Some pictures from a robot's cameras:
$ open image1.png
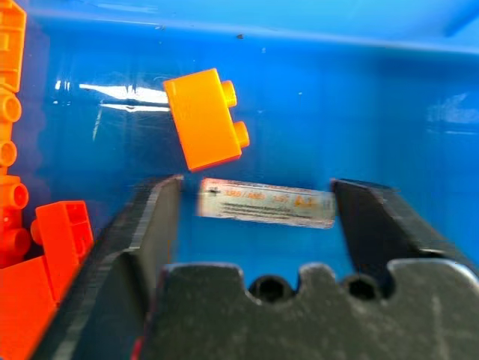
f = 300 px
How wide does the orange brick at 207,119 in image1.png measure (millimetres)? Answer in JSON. {"result_mm": 18}
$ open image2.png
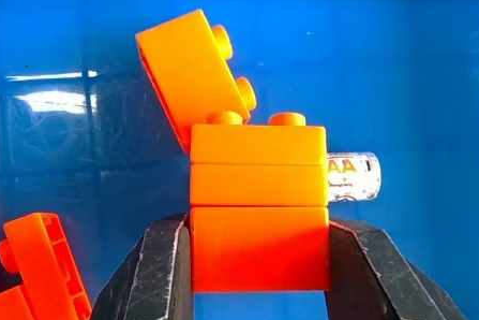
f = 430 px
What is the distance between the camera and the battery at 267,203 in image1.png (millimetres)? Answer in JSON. {"result_mm": 103}
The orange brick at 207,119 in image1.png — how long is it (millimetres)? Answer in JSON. {"result_mm": 31}
